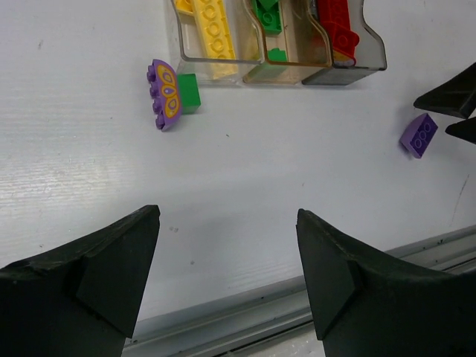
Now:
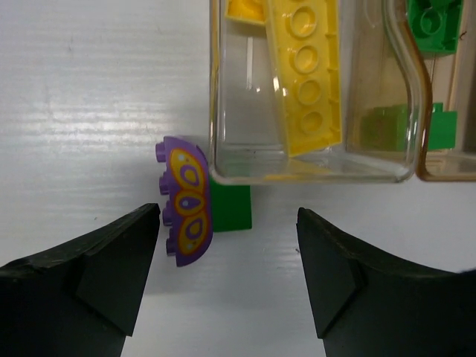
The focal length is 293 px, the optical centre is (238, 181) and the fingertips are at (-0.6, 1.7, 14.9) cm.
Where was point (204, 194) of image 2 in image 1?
[175, 87]
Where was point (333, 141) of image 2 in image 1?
[234, 71]
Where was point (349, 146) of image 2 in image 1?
[242, 75]
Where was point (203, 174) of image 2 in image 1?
[174, 77]
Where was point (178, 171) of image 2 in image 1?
[161, 75]
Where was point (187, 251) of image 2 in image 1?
[170, 116]
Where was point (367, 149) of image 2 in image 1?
[252, 78]
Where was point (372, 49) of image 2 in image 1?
[242, 24]
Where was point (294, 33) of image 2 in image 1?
[207, 16]
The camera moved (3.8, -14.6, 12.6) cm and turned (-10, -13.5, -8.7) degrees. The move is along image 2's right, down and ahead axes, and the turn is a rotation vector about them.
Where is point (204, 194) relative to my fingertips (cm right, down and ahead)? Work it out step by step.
Match in image 1: (175, 87)
Lens distortion: small
Corrected for the turn = (175, 87) rotated by (10, 13.5, 8.7) degrees = (263, 25)
Shift in y = 25 − 194 = -169 px
Pixels from centre = 25 − 181 = -156 px
Depth = (focal length × move down − pixels from centre × move ahead) / shift = (293 × (-14.6) − (-156) × 12.6) / (-169) = (-4277.8 − (-1965.6)) / (-169) = -2312.2 / (-169) = 13.7 cm
Right of the camera = (x − centre x) × depth / focal length = (204 − 238) × 13.7 / 293 = -1.6 cm
Down from the camera = (y − centre y) × depth / focal length = (194 − 181) × 13.7 / 293 = 0.6 cm
From the fingertips = (right, down, depth) − fingertips = (-1.6, 0.6, 13.7) − (-0.6, 1.7, 14.9) = (-1.0, -1.1, -1.2) cm
Between the fingers? maybe
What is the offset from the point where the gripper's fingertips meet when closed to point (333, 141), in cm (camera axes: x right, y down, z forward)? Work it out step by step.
Match in image 1: (234, 71)
Lens distortion: small
Corrected for the turn = (234, 71) rotated by (10, 13.5, 8.7) degrees = (330, 9)
Shift in y = 9 − 141 = -132 px
Pixels from centre = 9 − 181 = -172 px
Depth = (focal length × move down − pixels from centre × move ahead) / shift = (293 × (-14.6) − (-172) × 12.6) / (-132) = (-4277.8 − (-2167.2)) / (-132) = -2110.6 / (-132) = 16.0 cm
Right of the camera = (x − centre x) × depth / focal length = (333 − 238) × 16.0 / 293 = 5.2 cm
Down from the camera = (y − centre y) × depth / focal length = (141 − 181) × 16.0 / 293 = -2.2 cm
From the fingertips = (right, down, depth) − fingertips = (5.2, -2.2, 16.0) − (-0.6, 1.7, 14.9) = (5.8, -3.9, 1.1) cm
Between the fingers? no
